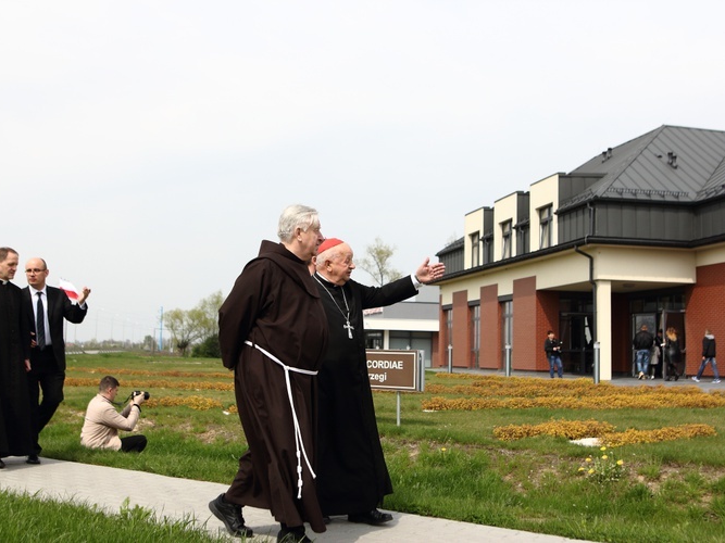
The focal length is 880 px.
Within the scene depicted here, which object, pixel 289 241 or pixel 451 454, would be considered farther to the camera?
pixel 451 454

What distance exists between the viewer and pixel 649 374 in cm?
3227

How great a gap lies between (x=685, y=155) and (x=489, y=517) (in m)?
32.0

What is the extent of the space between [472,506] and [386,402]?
8.96 meters

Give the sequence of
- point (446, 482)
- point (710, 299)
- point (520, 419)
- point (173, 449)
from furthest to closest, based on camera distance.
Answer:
point (710, 299), point (520, 419), point (173, 449), point (446, 482)

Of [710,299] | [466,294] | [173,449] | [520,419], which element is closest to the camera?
[173,449]

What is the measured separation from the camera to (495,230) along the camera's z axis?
42802 mm

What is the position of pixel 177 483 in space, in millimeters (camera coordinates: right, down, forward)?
(-1589, 1827, 7517)

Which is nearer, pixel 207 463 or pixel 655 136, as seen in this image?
pixel 207 463

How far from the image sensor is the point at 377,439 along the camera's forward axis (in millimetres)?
6292

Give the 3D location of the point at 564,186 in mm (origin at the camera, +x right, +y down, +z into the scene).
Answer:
(8183, -3454, 35674)

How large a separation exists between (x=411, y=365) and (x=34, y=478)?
4813 millimetres

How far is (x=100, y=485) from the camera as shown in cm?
740

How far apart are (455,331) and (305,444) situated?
4220 cm

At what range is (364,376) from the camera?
20.9 feet

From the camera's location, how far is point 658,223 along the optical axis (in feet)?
103

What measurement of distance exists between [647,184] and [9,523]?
30.8 meters

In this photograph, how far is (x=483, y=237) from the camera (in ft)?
146

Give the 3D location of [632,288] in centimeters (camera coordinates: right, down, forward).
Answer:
(1048, 66, 3431)

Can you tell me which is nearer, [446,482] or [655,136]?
[446,482]

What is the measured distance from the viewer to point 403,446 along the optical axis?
379 inches

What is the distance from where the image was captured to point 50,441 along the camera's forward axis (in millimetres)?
10571

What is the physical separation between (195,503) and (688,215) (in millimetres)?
28226
